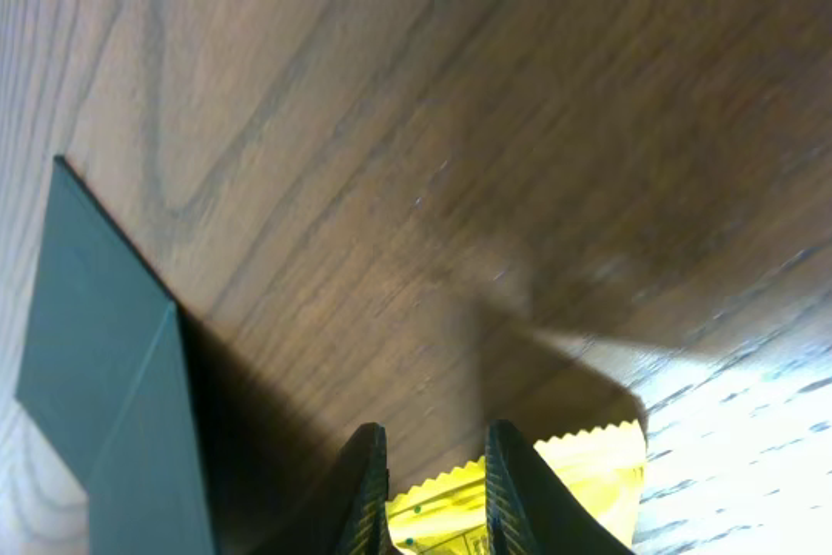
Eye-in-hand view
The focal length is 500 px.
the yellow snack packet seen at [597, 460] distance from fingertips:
3.8 centimeters
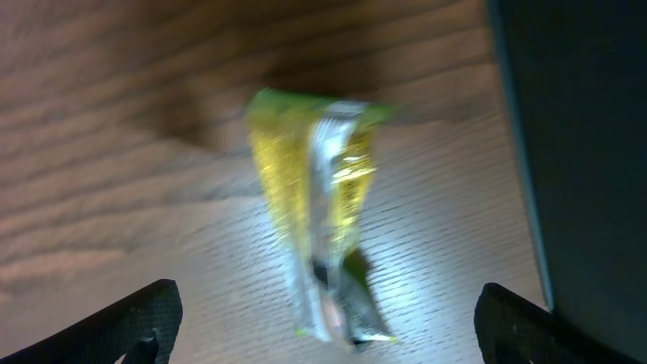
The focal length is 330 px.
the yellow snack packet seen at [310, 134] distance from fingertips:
5.2 centimeters
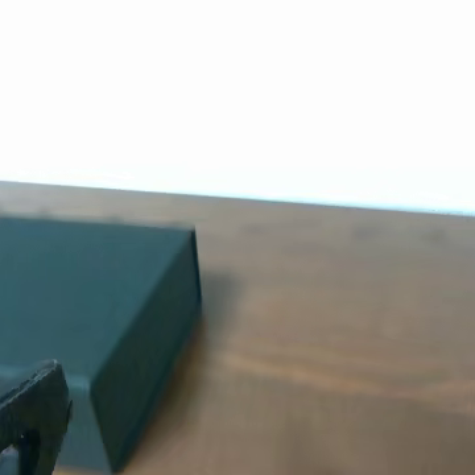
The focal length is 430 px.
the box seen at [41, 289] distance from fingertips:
25.5 centimeters
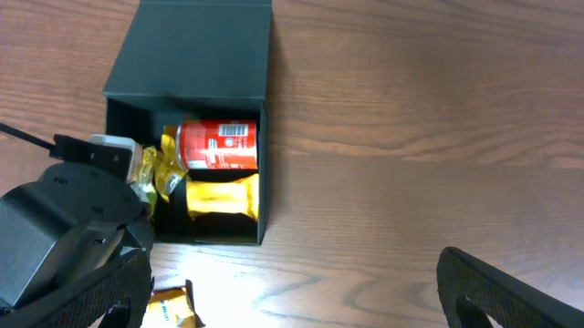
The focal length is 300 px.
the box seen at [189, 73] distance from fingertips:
34.5 centimeters
